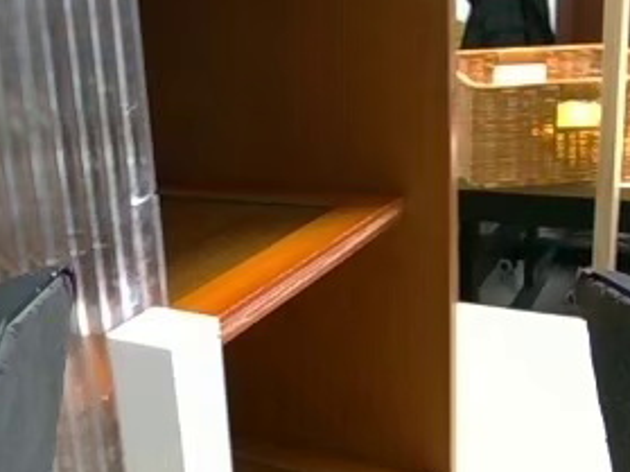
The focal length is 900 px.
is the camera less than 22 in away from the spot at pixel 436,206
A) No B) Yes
B)
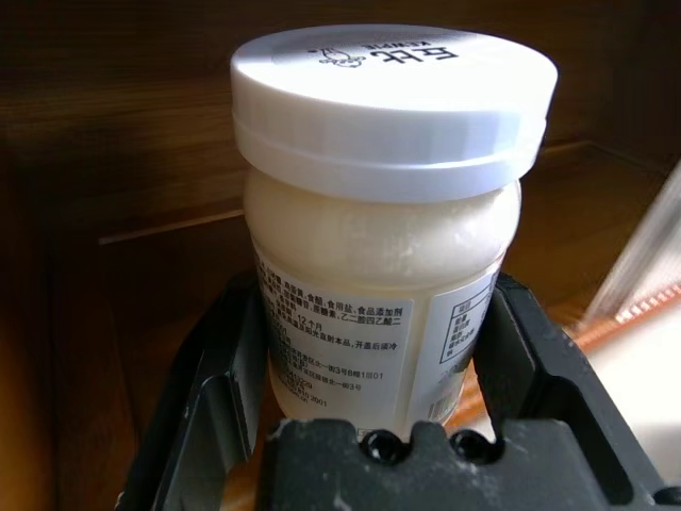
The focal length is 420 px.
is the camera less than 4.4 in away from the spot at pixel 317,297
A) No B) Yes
B)
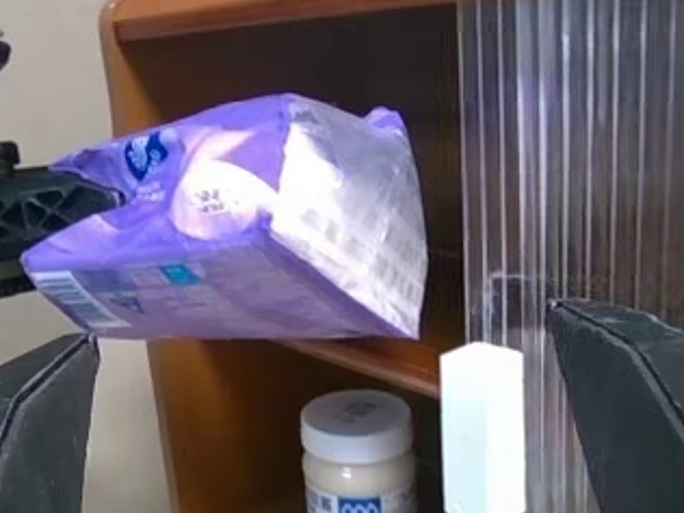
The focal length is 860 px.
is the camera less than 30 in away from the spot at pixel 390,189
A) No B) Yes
B)
